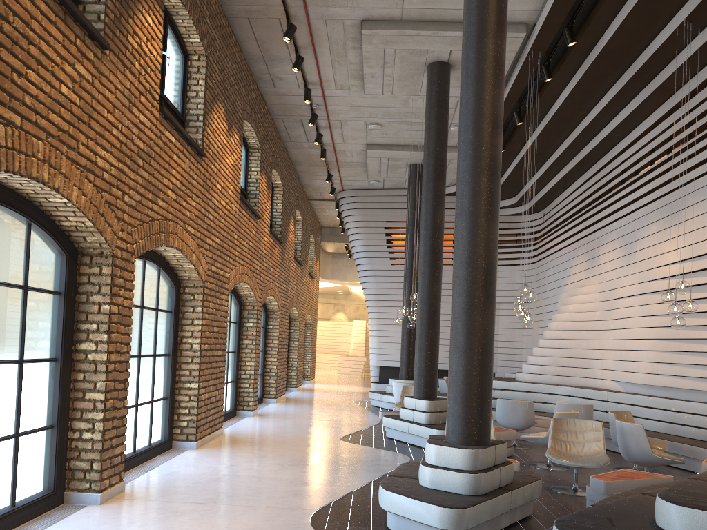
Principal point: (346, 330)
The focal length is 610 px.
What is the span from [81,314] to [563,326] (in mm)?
9604

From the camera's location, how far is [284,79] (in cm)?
1077

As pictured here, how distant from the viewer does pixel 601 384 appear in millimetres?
11124

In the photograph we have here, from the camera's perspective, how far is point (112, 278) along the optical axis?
212 inches

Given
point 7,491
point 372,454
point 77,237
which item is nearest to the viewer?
point 7,491

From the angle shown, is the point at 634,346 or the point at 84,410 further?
the point at 634,346

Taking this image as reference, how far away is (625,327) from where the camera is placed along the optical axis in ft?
33.7

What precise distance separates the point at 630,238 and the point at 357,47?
18.0 feet

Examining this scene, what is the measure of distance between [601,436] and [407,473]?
8.57ft

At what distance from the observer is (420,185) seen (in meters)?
14.9

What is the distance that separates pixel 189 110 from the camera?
25.9 feet

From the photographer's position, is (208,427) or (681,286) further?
(208,427)

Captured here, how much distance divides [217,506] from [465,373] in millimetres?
2483

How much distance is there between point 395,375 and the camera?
18764 mm

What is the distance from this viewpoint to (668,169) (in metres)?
9.08

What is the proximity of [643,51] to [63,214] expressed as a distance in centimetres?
793

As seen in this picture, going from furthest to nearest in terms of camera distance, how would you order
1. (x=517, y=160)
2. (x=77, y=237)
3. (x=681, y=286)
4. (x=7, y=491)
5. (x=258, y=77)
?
(x=517, y=160), (x=258, y=77), (x=681, y=286), (x=77, y=237), (x=7, y=491)

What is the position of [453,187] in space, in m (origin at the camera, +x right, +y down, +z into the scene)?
(3.03, -4.05, 17.18)

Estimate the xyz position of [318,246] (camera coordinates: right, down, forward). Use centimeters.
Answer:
(-108, -327, 2364)

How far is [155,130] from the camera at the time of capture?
621cm

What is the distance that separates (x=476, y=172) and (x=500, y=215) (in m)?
13.0

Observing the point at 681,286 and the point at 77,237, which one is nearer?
the point at 77,237

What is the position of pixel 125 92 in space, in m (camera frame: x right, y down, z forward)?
(-1.98, -2.14, 5.46)
